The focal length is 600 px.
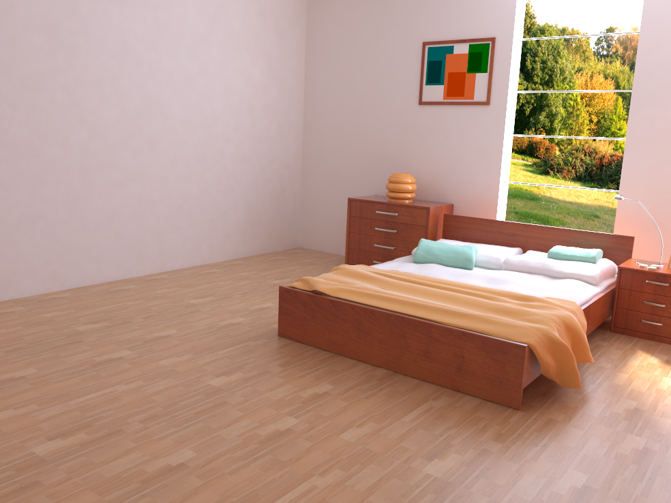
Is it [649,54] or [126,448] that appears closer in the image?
[126,448]

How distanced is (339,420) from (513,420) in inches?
29.1

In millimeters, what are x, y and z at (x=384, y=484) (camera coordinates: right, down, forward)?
(166, 783, 2032)

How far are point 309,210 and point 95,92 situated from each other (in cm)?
246

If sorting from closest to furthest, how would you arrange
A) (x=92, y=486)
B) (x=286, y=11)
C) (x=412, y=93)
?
(x=92, y=486), (x=412, y=93), (x=286, y=11)

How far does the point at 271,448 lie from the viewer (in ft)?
7.33

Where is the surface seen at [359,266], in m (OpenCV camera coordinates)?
(0.15, 0.10, 3.85)

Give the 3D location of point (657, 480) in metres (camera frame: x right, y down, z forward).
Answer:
(1.13, 0.81, 2.13)

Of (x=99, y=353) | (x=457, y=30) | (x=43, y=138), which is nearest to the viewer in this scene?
(x=99, y=353)

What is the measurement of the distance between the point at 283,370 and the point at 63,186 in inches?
88.1

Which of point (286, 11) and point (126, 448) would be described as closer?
point (126, 448)

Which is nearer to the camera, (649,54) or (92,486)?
(92,486)

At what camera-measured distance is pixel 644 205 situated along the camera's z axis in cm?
425

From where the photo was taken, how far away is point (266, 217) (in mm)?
5793

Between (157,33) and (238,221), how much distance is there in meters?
1.74

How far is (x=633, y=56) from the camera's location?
6.03 metres

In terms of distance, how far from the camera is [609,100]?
20.4 feet

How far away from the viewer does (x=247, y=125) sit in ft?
17.8

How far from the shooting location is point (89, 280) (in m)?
4.40

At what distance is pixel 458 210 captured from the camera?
511 centimetres

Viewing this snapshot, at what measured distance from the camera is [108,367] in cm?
291

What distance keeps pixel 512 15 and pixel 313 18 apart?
198 cm

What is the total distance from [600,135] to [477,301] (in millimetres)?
4056
